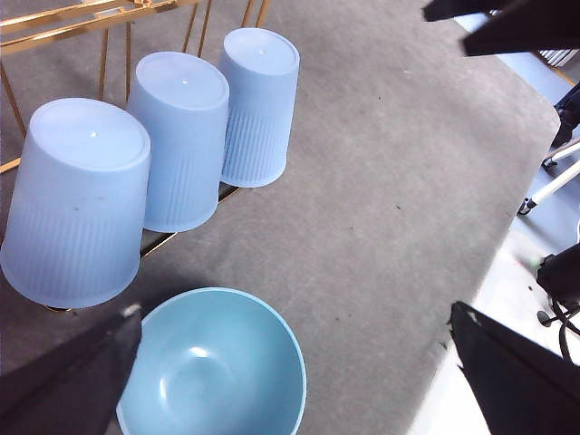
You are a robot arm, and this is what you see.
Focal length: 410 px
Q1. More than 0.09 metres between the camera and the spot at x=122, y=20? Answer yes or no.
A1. yes

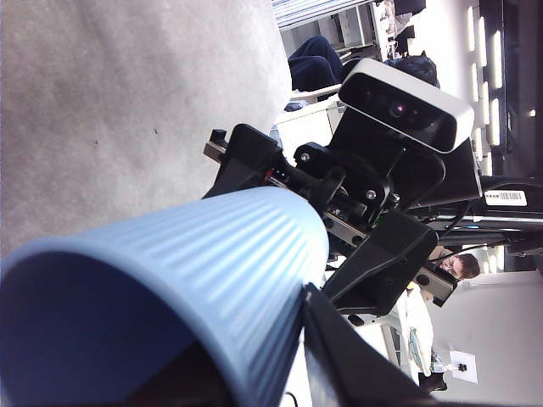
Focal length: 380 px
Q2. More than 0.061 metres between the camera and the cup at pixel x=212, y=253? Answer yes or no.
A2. yes

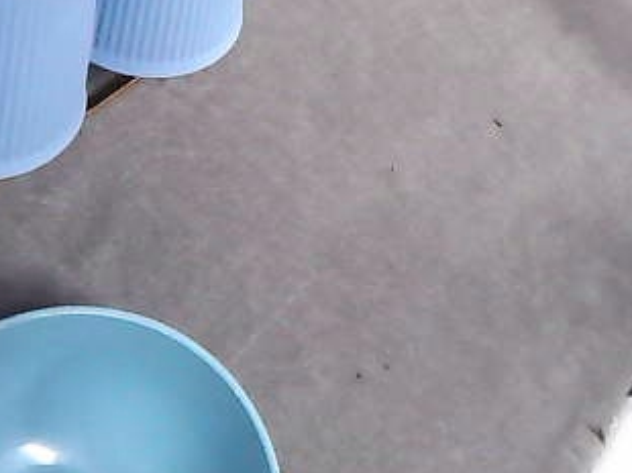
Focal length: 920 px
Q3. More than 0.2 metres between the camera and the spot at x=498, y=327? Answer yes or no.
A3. yes

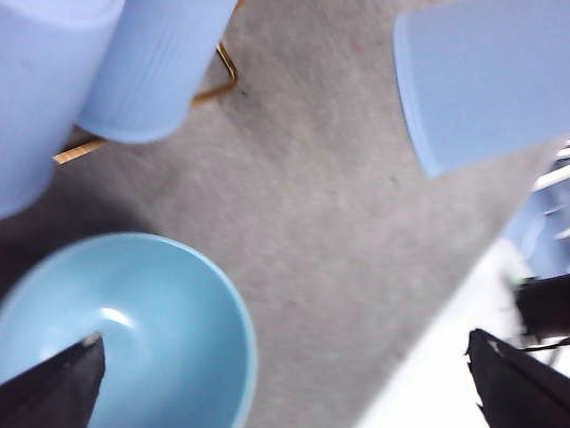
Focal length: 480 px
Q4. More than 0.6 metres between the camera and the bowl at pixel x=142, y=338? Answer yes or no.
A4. no

